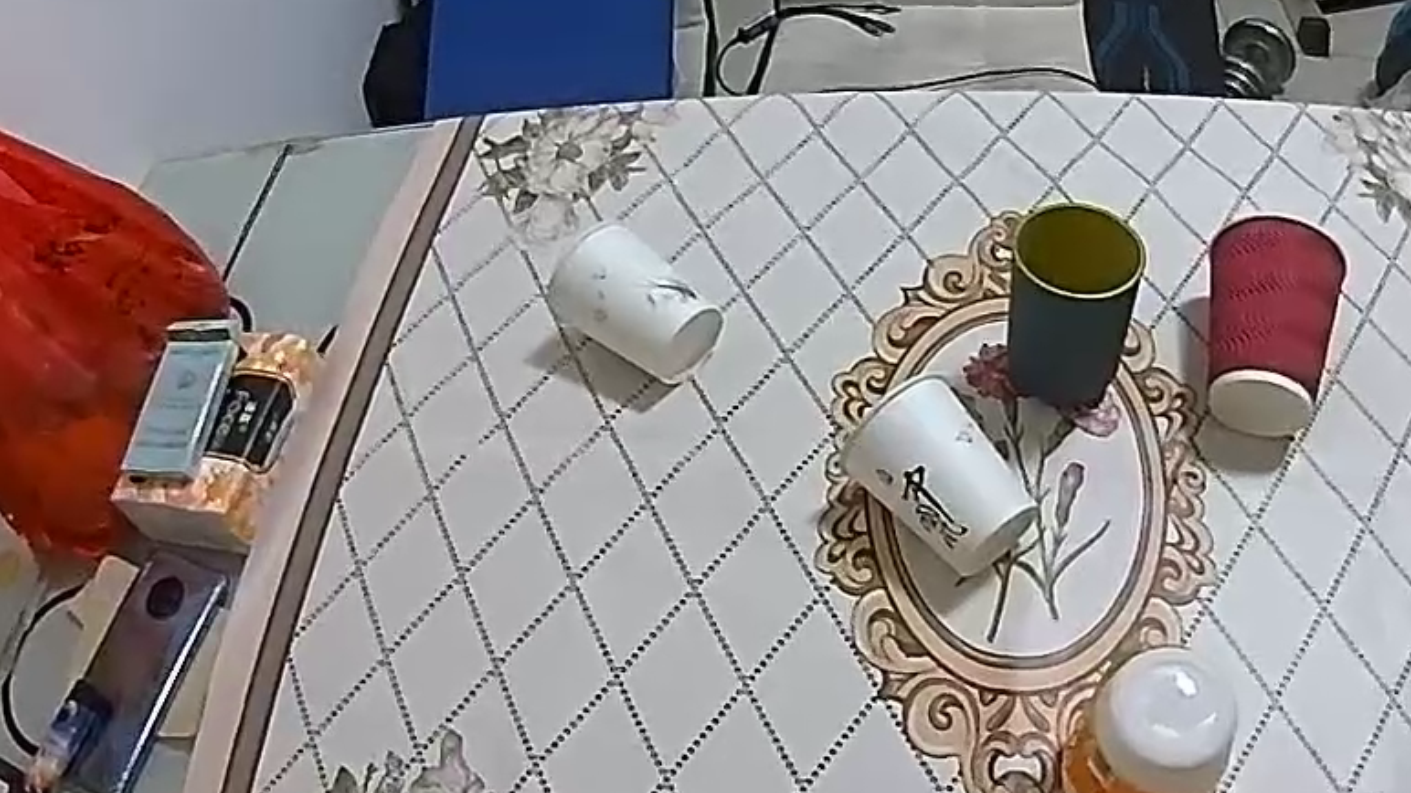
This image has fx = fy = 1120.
> Suppose the picture is drawn on a screen starting at its top row. Which shows up first, the orange cup at (1148,748) or the dark green cup at (1073,298)?
[1] the orange cup
[2] the dark green cup
2
> To move the orange cup at (1148,748) off the picture by the shortest route, should it be slid right or left?
[1] left
[2] right
2
